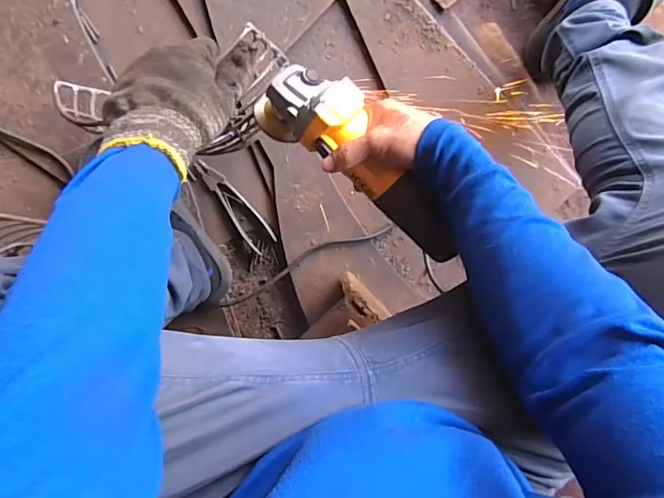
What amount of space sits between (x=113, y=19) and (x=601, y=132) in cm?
64.7

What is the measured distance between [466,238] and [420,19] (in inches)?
16.04

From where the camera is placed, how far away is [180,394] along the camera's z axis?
0.341 metres

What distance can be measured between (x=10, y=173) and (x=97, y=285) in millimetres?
556

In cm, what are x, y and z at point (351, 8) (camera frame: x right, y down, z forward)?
(2.7, -33.9, 67.6)

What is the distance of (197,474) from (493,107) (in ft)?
2.012

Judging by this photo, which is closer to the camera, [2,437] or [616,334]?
[2,437]

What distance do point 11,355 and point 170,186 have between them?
191mm

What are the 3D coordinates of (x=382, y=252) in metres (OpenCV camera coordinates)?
(0.079, 0.005, 0.746)

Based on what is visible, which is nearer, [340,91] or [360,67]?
[340,91]

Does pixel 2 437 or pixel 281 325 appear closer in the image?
pixel 2 437

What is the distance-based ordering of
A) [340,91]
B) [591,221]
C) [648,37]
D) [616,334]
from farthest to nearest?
1. [648,37]
2. [340,91]
3. [591,221]
4. [616,334]

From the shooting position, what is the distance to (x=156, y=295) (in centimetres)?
31.8

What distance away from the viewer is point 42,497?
0.600 ft

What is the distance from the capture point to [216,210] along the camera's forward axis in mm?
727

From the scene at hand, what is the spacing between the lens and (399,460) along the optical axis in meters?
0.284

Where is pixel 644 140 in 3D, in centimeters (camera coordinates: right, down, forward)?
(29.9, -10.4, 46.1)

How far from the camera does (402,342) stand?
44.6cm

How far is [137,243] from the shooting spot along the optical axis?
0.999 feet

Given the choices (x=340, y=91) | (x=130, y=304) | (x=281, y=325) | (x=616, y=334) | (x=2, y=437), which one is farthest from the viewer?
(x=281, y=325)

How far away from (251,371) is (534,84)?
615mm

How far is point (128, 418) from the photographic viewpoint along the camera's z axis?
0.774ft

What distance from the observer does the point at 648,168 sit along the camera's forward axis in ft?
1.446
